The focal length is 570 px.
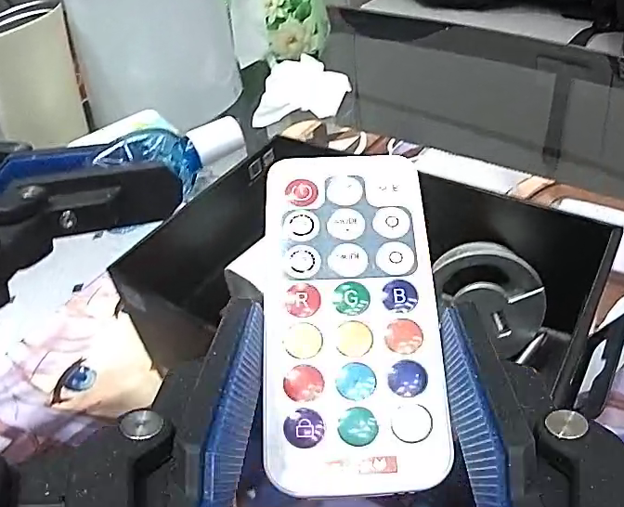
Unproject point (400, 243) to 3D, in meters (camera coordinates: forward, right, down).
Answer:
(0.137, 0.021, -0.002)

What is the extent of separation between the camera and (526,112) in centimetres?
42.9

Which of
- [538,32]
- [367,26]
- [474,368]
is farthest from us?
[538,32]

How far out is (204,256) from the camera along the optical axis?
269 millimetres

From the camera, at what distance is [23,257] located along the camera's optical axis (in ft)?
0.437

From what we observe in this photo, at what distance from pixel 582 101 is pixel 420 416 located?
16.13 inches

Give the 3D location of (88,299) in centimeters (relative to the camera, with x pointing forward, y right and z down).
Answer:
(32.1, -13.2, 3.0)

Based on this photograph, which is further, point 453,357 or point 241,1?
point 241,1

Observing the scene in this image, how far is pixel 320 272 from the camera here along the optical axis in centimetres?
13.4

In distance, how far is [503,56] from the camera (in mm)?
517

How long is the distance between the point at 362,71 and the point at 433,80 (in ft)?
0.228

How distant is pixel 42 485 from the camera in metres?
0.077

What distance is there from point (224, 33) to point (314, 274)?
394 millimetres

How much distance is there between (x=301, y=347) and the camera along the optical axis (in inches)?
4.94

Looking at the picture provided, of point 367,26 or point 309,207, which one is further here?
point 367,26

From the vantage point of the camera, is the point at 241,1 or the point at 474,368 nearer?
the point at 474,368

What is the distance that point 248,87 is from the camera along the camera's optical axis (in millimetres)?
516

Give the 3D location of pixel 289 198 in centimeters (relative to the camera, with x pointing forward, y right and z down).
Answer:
(14.4, -0.6, -1.4)

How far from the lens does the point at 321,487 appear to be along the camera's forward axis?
0.112 m

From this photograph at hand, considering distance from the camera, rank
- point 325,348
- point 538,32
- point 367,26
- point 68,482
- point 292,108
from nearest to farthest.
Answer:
point 68,482 < point 325,348 < point 292,108 < point 367,26 < point 538,32

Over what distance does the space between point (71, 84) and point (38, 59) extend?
43 mm

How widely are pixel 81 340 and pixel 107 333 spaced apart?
0.016m
